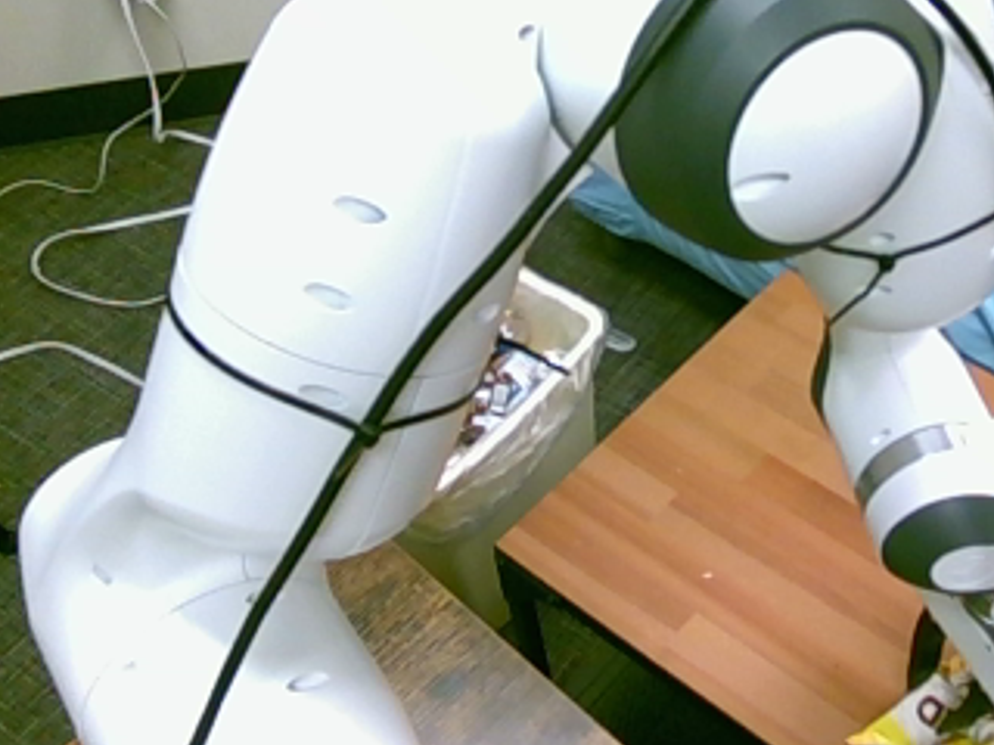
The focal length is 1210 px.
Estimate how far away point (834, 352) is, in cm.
74.2
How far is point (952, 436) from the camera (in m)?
0.695
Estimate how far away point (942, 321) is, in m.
0.540
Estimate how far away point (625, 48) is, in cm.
36.2
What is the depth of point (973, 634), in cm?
83.9
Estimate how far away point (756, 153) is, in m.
0.343
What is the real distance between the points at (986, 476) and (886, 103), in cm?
37.3
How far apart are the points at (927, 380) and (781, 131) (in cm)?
41.4
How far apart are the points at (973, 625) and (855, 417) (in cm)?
20.7
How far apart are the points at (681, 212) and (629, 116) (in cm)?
3.3
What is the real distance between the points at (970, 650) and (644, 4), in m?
0.617
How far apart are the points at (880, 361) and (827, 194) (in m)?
0.395
